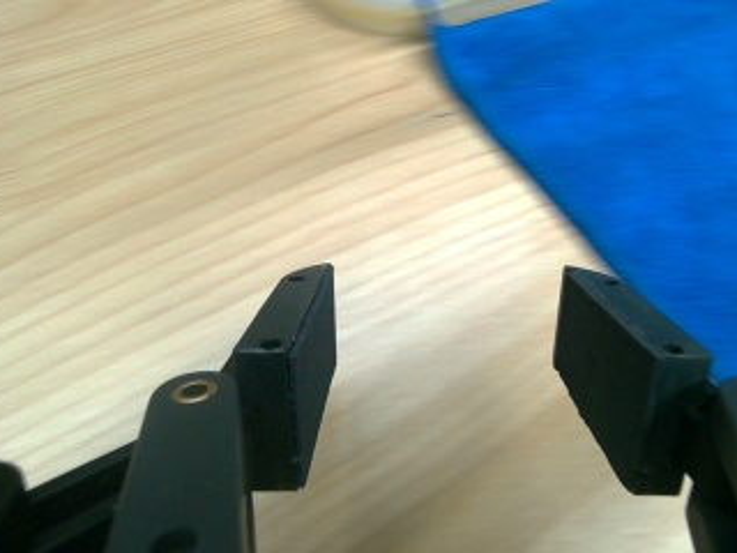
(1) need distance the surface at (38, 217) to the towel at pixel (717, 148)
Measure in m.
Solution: I'd say 0.220 m.
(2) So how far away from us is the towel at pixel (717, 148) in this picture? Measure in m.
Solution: Roughly 0.173 m from the viewpoint.
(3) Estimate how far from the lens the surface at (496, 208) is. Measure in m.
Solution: Close to 0.151 m.
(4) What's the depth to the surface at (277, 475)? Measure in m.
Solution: That's 0.075 m.
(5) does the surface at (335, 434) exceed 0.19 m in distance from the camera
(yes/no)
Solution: no
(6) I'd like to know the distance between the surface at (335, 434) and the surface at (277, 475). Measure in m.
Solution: It comes to 0.041 m.
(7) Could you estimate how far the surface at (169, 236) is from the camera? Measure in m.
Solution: Depth: 0.138 m.
